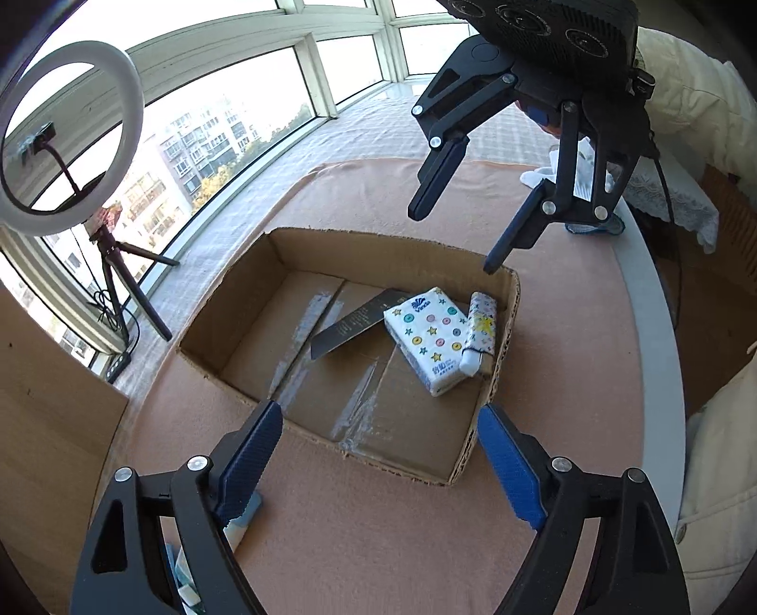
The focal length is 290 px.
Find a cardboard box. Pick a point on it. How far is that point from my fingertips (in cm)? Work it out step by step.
Where the fingertips would meet: pixel (379, 399), depth: about 13.1 cm
Cardboard box: pixel (358, 400), depth: about 22.1 cm
Forward = object depth - fingertip depth = 22.1 - 13.1 = 9.0 cm
Right of the fingertips: about -1.7 cm
Down from the fingertips: about 2.5 cm
Straight-line distance = sqrt(forward^2 + right^2 + down^2) = sqrt(9.0^2 + (-1.7)^2 + 2.5^2) = 9.5 cm
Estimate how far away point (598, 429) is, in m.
0.165
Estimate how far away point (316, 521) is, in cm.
17.3
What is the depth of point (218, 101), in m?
0.443
